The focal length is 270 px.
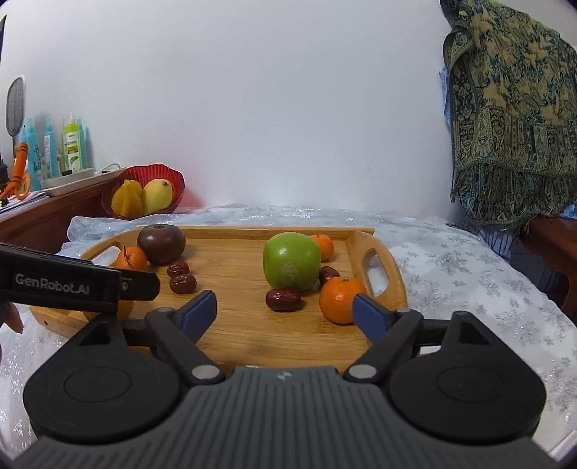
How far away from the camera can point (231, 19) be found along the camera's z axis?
1.803 ft

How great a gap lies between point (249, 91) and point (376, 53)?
0.343m

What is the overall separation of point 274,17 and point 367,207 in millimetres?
575

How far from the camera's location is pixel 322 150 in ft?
2.141

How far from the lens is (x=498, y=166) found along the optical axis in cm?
45.1

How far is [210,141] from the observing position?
676mm

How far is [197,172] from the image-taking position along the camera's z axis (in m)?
0.709

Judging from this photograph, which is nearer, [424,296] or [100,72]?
[424,296]

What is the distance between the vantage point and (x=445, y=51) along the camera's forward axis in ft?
1.618

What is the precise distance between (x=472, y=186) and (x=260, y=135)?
20.85 inches

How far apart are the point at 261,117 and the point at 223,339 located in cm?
58.1

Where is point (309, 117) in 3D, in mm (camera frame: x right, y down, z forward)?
(57, -282, 628)

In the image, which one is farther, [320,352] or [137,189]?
[137,189]

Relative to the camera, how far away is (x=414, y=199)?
26.00 inches

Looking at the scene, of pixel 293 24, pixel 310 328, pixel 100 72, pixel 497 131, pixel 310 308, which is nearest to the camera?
pixel 310 328

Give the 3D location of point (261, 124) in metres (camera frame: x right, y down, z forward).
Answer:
(-0.064, -0.272, 0.647)

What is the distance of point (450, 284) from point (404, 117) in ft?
1.600

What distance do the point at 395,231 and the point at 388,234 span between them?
0.027m

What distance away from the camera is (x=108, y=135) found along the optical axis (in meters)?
0.697

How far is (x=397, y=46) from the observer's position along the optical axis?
0.528m

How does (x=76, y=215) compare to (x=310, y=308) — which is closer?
(x=310, y=308)

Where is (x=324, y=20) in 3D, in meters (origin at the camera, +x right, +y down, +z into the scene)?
(0.098, -0.539, 0.529)

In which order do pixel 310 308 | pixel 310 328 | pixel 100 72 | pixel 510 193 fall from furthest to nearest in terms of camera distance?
1. pixel 100 72
2. pixel 510 193
3. pixel 310 308
4. pixel 310 328
